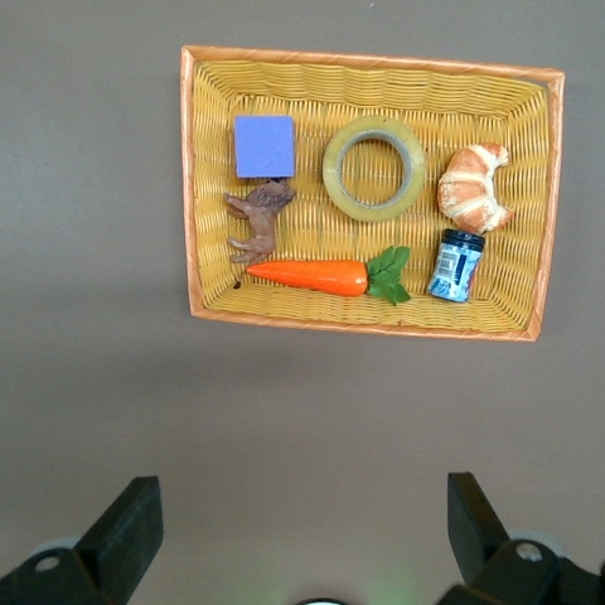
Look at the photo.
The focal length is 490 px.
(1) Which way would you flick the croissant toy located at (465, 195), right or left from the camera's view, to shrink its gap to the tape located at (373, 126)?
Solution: left
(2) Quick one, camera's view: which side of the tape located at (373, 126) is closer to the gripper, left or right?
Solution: left
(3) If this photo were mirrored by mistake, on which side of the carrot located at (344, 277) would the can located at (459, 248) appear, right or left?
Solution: left
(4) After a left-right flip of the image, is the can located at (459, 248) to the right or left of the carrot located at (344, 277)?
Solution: left
